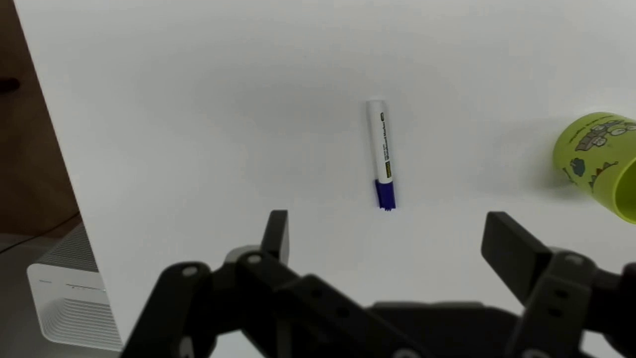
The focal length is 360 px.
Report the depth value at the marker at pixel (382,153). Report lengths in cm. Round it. ~40 cm
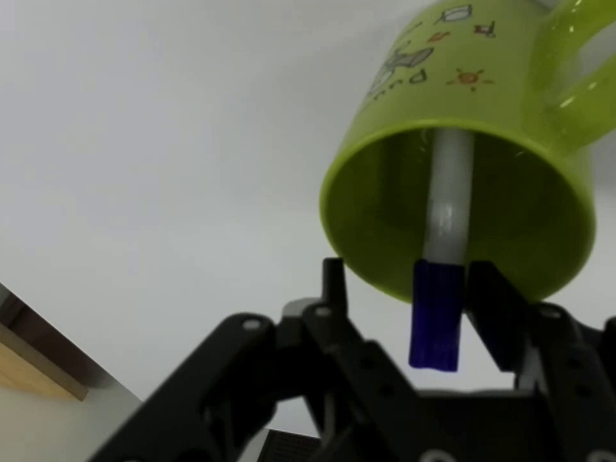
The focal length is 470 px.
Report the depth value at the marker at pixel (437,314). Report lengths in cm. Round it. ~16 cm
